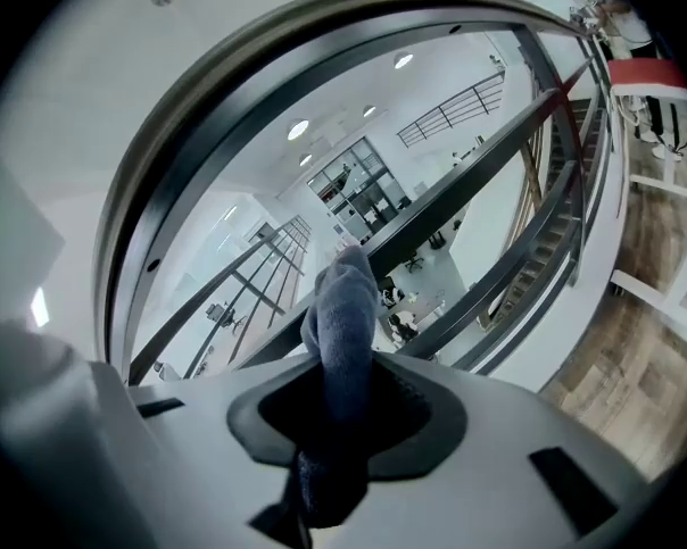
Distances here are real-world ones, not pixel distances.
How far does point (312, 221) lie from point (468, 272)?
681.9 centimetres

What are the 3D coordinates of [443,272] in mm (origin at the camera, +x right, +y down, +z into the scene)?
(2996, -52, 4753)

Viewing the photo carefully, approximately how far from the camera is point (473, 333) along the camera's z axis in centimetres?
307.0

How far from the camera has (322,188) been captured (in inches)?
290.19

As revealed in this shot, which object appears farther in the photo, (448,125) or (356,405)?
(448,125)

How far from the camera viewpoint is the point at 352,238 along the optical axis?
8.395 m

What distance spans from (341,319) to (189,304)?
4.100 ft

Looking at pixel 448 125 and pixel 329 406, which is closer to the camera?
pixel 329 406

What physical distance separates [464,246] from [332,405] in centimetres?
260.6

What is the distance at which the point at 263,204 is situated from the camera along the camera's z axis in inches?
180.88

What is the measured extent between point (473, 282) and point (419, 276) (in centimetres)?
288.0

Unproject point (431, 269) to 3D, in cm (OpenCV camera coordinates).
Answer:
(279.6, -13.1, 509.8)

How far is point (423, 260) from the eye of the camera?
18.503ft

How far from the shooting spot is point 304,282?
272.7 centimetres

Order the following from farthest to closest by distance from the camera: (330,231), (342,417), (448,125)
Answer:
(330,231) > (448,125) > (342,417)

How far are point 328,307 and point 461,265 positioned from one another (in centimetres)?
274.5

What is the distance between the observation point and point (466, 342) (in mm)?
3063

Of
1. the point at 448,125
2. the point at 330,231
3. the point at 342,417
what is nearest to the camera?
the point at 342,417

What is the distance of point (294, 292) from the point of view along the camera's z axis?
2.548 meters

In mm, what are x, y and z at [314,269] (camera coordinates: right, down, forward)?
(-493, -76, 2888)

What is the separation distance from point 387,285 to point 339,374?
184.20 inches

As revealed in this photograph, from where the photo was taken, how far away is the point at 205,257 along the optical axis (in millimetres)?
4564
